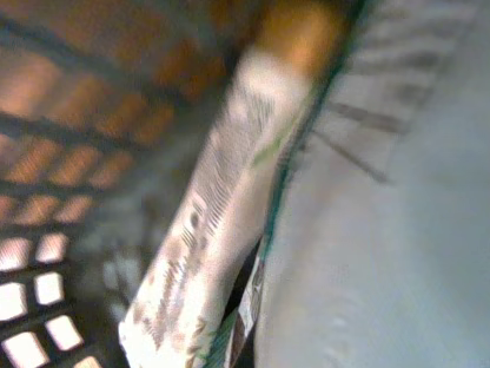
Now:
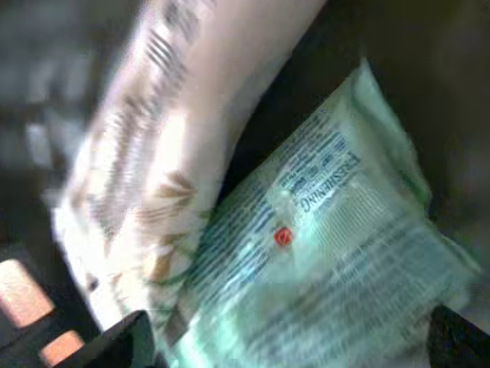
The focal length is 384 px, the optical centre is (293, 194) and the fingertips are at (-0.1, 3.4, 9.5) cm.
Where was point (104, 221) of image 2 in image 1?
[154, 336]
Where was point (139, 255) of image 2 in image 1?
[175, 359]
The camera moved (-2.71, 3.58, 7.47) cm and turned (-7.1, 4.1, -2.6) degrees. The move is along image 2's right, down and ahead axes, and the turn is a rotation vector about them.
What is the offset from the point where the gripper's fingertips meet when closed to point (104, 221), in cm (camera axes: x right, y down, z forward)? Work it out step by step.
Match in image 1: (154, 336)
Lens distortion: small
Corrected for the turn = (154, 336) rotated by (7.1, -4.1, 2.6) degrees = (123, 280)
Parallax in y = 280 − 221 = 59 px
Pixels from centre = 280 − 194 = 86 px
Depth = (focal length × move down − pixels from centre × move ahead) / parallax = (384 × 3.58 − 86 × 7.47) / 59 = (1374.72 − 642.42) / 59 = 732.3 / 59 = 12.4 cm
Right of the camera = (x − centre x) × depth / focal length = (104 − 293) × 12.4 / 384 = -6.1 cm
Down from the camera = (y − centre y) × depth / focal length = (221 − 194) × 12.4 / 384 = 0.9 cm
Offset = (right, down, depth) − fingertips = (-6.1, 0.9, 12.4) − (-0.1, 3.4, 9.5) = (-6.0, -2.5, 2.9) cm
Between the fingers? no
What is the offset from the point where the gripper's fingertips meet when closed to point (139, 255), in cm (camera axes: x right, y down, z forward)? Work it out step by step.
Match in image 1: (175, 359)
Lens distortion: small
Corrected for the turn = (175, 359) rotated by (7.1, -4.1, 2.6) degrees = (144, 303)
Parallax in y = 303 − 255 = 48 px
Pixels from centre = 303 − 194 = 109 px
Depth = (focal length × move down − pixels from centre × move ahead) / parallax = (384 × 3.58 − 109 × 7.47) / 48 = (1374.72 − 814.23) / 48 = 560.49 / 48 = 11.7 cm
Right of the camera = (x − centre x) × depth / focal length = (139 − 293) × 11.7 / 384 = -4.7 cm
Down from the camera = (y − centre y) × depth / focal length = (255 − 194) × 11.7 / 384 = 1.9 cm
Offset = (right, down, depth) − fingertips = (-4.7, 1.9, 11.7) − (-0.1, 3.4, 9.5) = (-4.6, -1.5, 2.2) cm
Between the fingers? no
